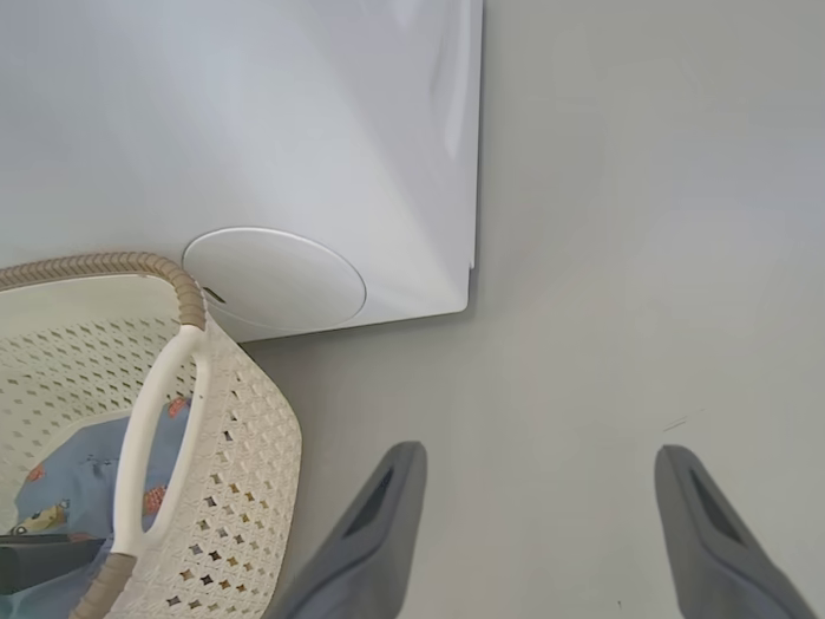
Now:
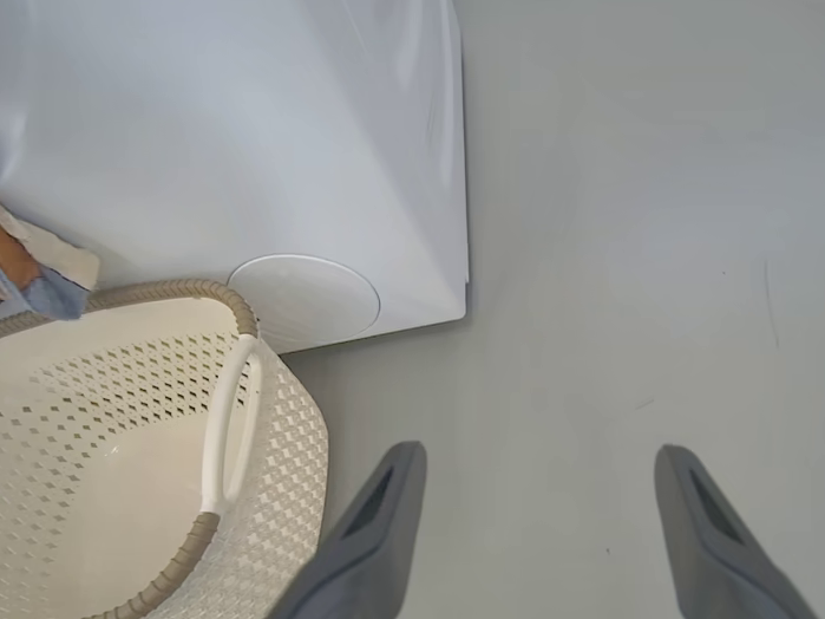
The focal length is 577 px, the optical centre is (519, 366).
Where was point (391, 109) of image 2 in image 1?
[378, 47]
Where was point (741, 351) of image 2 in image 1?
[797, 369]
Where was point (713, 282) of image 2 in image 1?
[765, 283]
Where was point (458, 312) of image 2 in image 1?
[459, 302]
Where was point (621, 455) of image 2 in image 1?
[644, 489]
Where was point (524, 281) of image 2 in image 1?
[539, 270]
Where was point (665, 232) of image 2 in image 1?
[709, 218]
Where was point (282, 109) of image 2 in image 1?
[229, 37]
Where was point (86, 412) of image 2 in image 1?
[35, 397]
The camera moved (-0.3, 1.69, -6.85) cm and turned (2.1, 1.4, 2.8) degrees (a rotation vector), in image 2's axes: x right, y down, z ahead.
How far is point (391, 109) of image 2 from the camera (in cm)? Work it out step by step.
Match in image 1: (378, 47)
Lens distortion: small
With the camera's turn undone = (378, 47) rotated by (-2.1, -1.4, -2.8) degrees = (351, 80)
Shift in x = 351 - 391 = -40 px
Pixels from centre = 351 - 519 = -168 px
Depth = (focal length * move right - pixels from centre * move ahead) / shift = (577 * (-0.3) - (-168) * (-6.85)) / (-40) = (-173.1 - 1150.8) / (-40) = -1323.9 / (-40) = 33.1 cm
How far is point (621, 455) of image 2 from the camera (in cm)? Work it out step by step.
Match in image 1: (644, 489)
Lens distortion: small
With the camera's turn undone = (644, 489) rotated by (-2.1, -1.4, -2.8) degrees = (637, 505)
Shift in y = 505 - 455 = 50 px
Pixels from centre = 505 - 366 = 139 px
Depth = (focal length * move down - pixels from centre * move ahead) / shift = (577 * 1.69 - 139 * (-6.85)) / 50 = (975.13 - (-952.15)) / 50 = 1927.28 / 50 = 38.5 cm
